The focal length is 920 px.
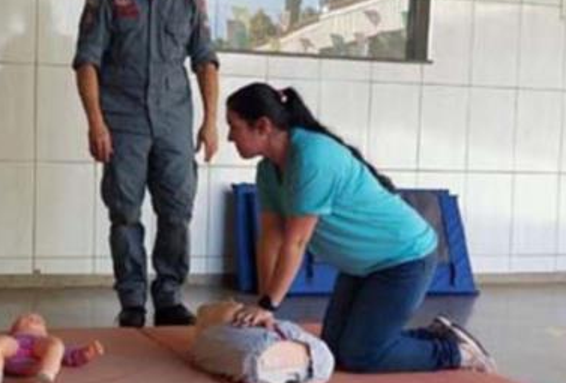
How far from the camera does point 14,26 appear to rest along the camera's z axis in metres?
4.53

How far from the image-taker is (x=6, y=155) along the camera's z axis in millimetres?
4566

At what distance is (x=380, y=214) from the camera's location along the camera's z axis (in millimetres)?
2916

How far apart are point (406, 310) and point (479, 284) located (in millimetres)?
2753

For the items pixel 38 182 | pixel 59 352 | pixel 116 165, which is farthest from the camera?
pixel 38 182

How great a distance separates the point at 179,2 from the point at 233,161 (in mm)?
1494

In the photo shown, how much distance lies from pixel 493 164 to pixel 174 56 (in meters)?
2.62

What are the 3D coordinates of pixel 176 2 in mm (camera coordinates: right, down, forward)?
(-432, -767, 3698)

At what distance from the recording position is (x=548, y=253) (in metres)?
5.86

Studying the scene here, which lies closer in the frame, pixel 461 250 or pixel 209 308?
pixel 209 308

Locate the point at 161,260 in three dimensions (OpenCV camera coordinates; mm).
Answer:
(-489, 278, 3680)

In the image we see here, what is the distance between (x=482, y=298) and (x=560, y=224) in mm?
1099

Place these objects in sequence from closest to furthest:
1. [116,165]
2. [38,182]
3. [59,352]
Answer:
1. [59,352]
2. [116,165]
3. [38,182]

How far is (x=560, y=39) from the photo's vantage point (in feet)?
19.1

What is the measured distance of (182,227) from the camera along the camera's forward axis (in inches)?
145

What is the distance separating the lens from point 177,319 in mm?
3597

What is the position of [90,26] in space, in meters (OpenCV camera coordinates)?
(-0.76, -0.65, 3.57)

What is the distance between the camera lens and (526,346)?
12.6 feet

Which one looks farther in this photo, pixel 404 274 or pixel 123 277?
pixel 123 277

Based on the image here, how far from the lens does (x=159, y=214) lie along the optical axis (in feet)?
12.2

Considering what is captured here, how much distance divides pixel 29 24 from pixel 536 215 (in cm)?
323

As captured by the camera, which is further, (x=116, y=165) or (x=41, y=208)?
(x=41, y=208)

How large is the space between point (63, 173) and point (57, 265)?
0.48 metres
